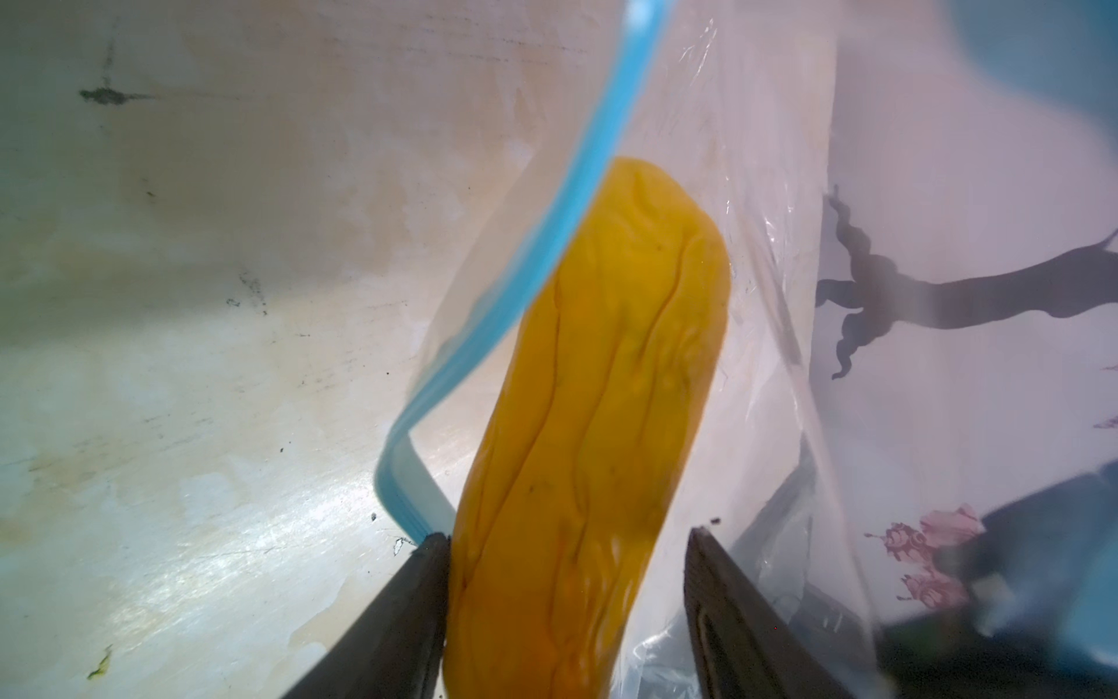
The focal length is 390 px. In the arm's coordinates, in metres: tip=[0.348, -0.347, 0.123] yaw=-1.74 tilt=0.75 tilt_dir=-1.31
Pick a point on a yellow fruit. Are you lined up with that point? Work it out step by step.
Yellow fruit: at (530, 535)
Spot straight below the gripper: (561, 558)
Gap right in the image ≈ -0.014 m
Gap up in the image ≈ 0.015 m
Image right, in the arm's axes = (cos(yaw), sin(yaw)) = (cos(-1.74), sin(-1.74)) = (-0.168, -0.986)
Image up, in the arm's axes = (-sin(yaw), cos(yaw)) = (0.986, -0.168)
Move = gap right × image right + gap up × image up = -0.014 × (-0.168, -0.986) + 0.015 × (0.986, -0.168) = (0.017, 0.011) m
Goal = tip + move = (0.348, -0.347) + (0.017, 0.011) = (0.365, -0.336) m
Distance to move = √(0.017² + 0.011²) = 0.02025 m
Lined up (within 0.02 m)? 0.02025 ≥ 0.02, so no
